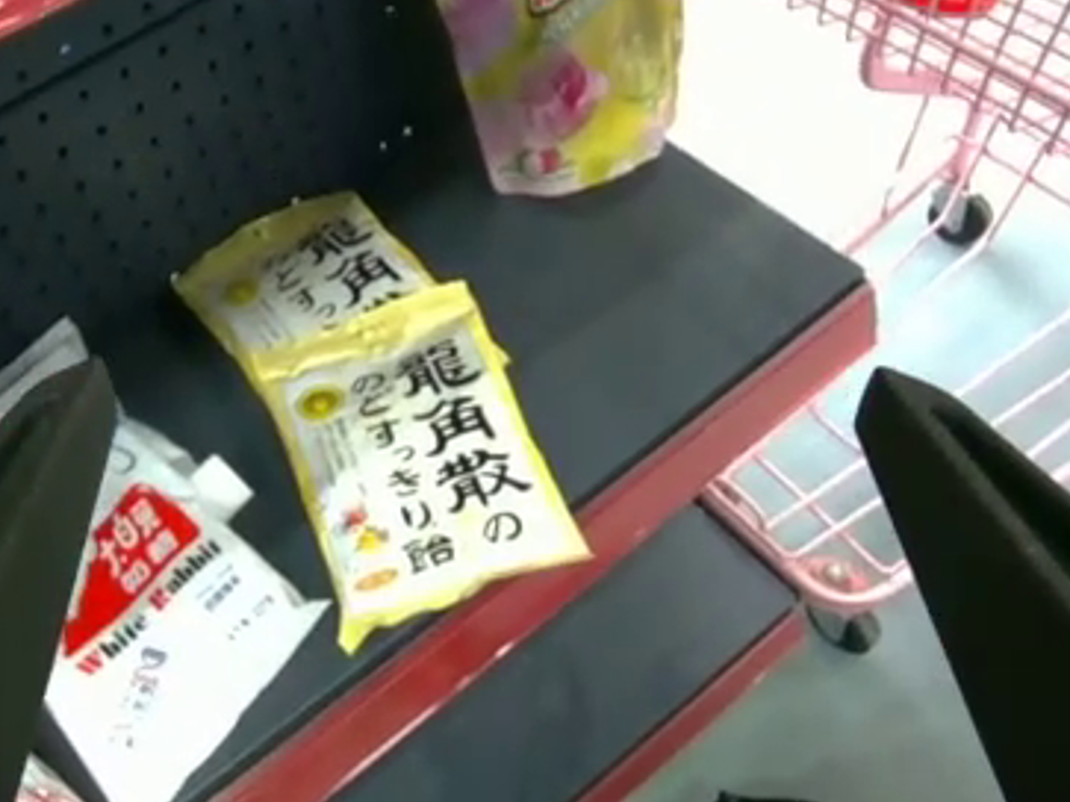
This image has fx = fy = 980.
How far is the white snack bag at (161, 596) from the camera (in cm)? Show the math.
Real size ≈ 12.1 cm
Endpoints: (57, 721), (222, 525)
Size in pixels = √((222 - 57)² + (721 - 525)²) = 256 px
Depth = focal length · real size / size in pixels = 980 · 12.1 / 256 = 46.3 cm
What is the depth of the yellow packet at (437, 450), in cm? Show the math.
Real size ≈ 12.5 cm
Endpoints: (304, 503), (521, 417)
Size in pixels = √((521 - 304)² + (503 - 417)²) = 233 px
Depth = focal length · real size / size in pixels = 980 · 12.5 / 233 = 52.6 cm
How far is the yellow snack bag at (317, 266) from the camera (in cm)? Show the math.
Real size ≈ 12.6 cm
Endpoints: (207, 325), (383, 231)
Size in pixels = √((383 - 207)² + (325 - 231)²) = 200 px
Depth = focal length · real size / size in pixels = 980 · 12.6 / 200 = 61.7 cm
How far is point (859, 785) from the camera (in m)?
0.91
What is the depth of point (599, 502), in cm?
53.1
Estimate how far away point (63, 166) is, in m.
0.54
